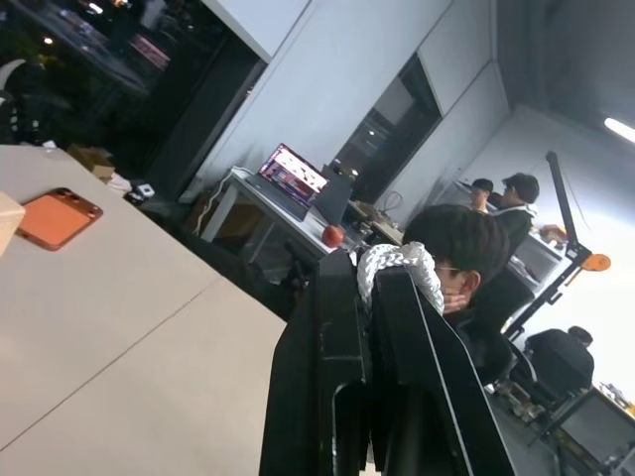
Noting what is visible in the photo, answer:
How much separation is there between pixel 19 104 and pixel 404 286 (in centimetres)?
121.0

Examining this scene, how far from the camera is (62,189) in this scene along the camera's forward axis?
24.50 inches

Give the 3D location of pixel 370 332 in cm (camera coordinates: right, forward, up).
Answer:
(1.0, 7.3, -1.8)

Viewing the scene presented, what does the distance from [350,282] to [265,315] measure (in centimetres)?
64.8

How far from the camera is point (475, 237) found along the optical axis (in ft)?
2.614

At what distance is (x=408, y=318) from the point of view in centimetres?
6.8

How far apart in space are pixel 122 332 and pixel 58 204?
257 millimetres

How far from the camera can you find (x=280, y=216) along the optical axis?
162.1 cm

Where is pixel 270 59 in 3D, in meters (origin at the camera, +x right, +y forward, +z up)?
(-0.186, 1.585, 0.717)

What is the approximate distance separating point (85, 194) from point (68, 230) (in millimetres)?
146

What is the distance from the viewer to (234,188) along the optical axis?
174.1 cm

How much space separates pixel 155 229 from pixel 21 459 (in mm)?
473

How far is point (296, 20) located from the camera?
5.216 ft

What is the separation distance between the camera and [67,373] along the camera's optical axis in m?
0.371

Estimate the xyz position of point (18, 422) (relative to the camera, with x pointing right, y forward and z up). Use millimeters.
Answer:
(-237, 310, -149)

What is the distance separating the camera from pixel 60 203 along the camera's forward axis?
1.927 feet

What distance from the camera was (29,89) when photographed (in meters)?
0.987

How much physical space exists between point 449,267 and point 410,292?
776mm
